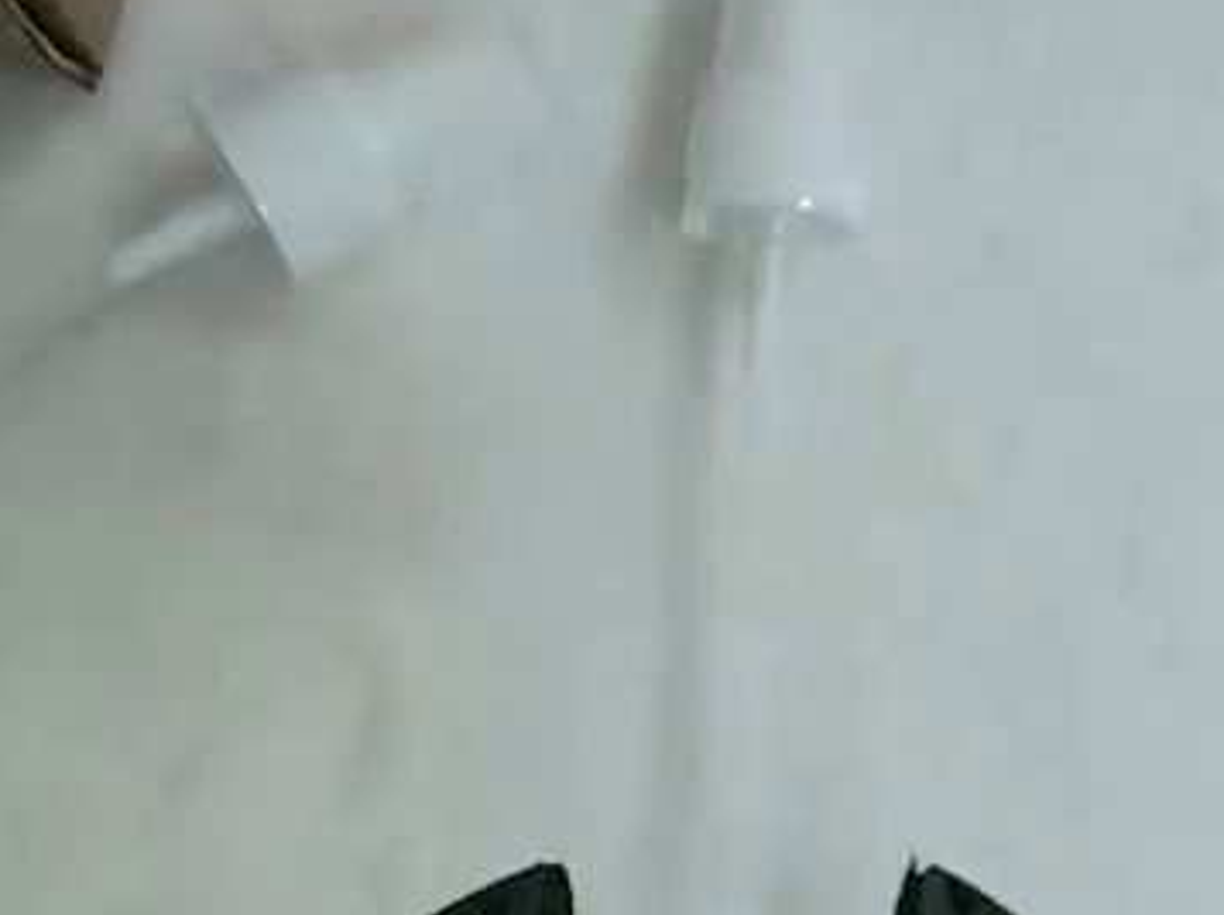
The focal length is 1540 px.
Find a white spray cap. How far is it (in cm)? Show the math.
Location: (334, 155)
Edge pixels: (124, 244), (492, 101)
Size in pixels = sqrt((492 - 124)**2 + (244 - 101)**2) = 395 px
True size ~ 5.0 cm
Distance = focal length * true size / size in pixels = 1540 * 5.0 / 395 = 19.5 cm
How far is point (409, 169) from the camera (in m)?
0.194
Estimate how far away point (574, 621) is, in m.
0.208
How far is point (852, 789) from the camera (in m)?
0.215
